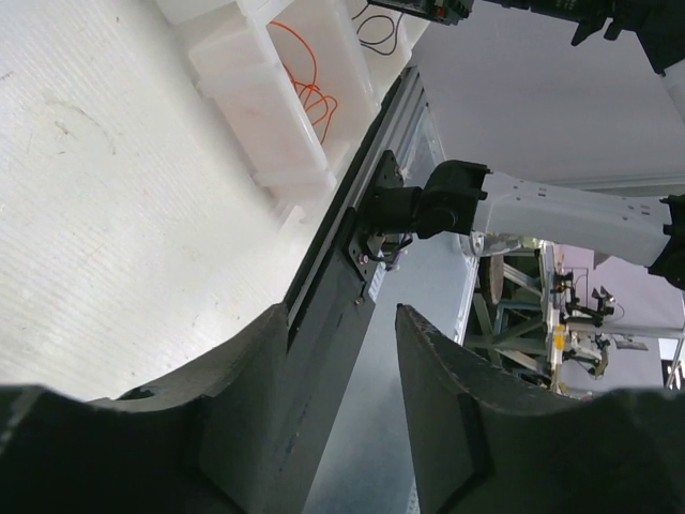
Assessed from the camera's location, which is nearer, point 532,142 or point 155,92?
point 155,92

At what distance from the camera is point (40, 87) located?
23.0 cm

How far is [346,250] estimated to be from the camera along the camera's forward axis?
0.512 metres

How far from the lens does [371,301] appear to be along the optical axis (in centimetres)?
58.0

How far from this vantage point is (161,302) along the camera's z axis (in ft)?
0.980

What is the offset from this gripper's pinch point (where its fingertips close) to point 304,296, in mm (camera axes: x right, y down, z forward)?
(-42, 18, 305)

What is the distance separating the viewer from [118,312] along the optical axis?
10.67 inches

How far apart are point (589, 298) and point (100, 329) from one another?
451.5cm

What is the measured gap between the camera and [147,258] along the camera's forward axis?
28.9cm

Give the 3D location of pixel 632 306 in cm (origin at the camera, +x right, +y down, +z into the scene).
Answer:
(266.2, 40.0, 386.0)

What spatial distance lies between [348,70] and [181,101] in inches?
6.19

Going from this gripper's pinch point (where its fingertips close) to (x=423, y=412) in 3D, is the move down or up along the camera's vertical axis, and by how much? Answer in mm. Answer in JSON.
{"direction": "down", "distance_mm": 19}

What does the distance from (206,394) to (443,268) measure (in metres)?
0.834

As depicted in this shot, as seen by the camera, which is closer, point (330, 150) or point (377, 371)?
point (330, 150)

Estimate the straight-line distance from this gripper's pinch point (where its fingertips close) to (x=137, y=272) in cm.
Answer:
19.3

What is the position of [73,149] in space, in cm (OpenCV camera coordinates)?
(-16.1, -6.7, 24.5)

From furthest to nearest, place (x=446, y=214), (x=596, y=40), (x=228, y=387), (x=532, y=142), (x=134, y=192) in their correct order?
1. (x=532, y=142)
2. (x=596, y=40)
3. (x=446, y=214)
4. (x=134, y=192)
5. (x=228, y=387)

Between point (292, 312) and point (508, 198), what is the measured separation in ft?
0.886

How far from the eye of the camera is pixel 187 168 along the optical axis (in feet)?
1.041

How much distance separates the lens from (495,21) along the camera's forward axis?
62.9 centimetres

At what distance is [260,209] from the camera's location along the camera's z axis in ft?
1.277

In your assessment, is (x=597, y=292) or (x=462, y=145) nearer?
(x=462, y=145)

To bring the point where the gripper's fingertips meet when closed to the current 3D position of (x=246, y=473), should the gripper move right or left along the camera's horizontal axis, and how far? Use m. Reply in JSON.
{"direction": "left", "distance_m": 0.020}

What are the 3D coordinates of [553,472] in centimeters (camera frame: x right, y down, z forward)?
(2.3, 2.3, 4.5)

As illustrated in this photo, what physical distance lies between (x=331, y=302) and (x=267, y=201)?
0.151 meters

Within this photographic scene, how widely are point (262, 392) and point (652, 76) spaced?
75.9cm

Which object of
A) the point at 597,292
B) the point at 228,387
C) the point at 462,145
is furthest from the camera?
the point at 597,292
